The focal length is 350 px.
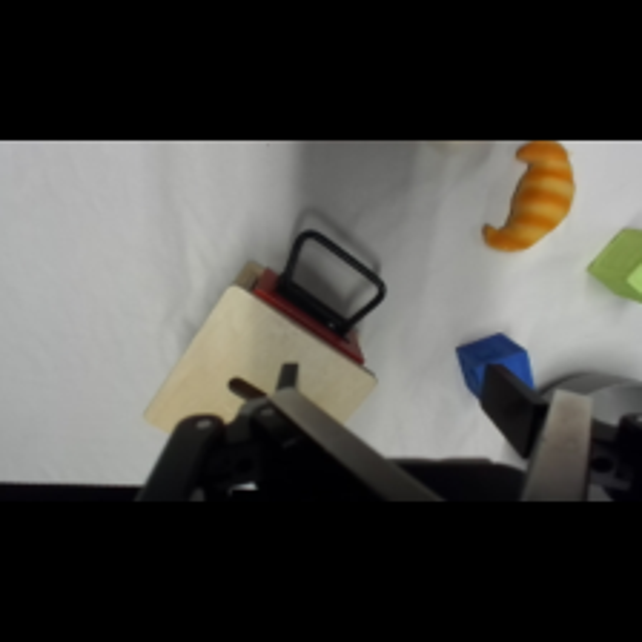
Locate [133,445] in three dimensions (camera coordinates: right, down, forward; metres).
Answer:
(-0.247, 0.158, 0.453)

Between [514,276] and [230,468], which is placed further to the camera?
[514,276]

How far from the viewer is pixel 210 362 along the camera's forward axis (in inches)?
11.80

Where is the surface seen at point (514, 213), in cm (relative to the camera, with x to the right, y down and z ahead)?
(20.0, -11.7, 36.2)

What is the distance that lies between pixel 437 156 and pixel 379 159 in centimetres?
5.9

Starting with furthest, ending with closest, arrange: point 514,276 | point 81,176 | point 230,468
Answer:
1. point 514,276
2. point 81,176
3. point 230,468

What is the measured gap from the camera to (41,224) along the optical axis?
359mm

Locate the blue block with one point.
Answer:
[494, 359]

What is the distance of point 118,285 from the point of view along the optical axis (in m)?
0.383

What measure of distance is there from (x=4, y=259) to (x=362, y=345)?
402 millimetres

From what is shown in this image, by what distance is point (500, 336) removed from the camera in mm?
415

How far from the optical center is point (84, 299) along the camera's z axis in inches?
15.22

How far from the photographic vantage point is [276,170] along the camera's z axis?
351mm

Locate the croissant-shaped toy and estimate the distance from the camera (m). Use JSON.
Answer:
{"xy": [534, 193], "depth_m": 0.344}

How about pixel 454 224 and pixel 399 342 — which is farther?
pixel 399 342

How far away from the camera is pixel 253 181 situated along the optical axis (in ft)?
1.159

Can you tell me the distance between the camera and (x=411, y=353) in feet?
1.393

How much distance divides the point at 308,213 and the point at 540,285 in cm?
27.9

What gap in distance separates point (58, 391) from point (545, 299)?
0.595m
